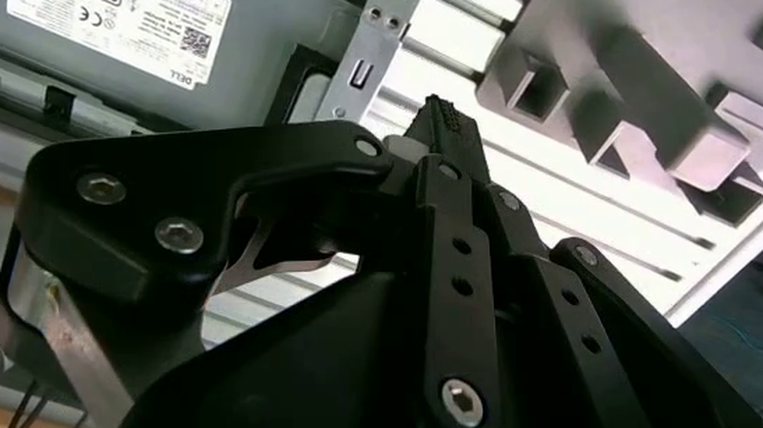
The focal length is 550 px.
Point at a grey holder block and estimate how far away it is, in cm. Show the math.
Location: (700, 149)
Edges: (645, 132), (689, 87)
Apparent size = sqrt((689 - 645)^2 + (132 - 87)^2) = 63 px
Physical size: about 3.0 cm
Distance from the camera = focal length * physical size / apparent size = 550 * 3.0 / 63 = 26.2 cm
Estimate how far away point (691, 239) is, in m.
0.452
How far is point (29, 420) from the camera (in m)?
0.498
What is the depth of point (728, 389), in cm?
9.4
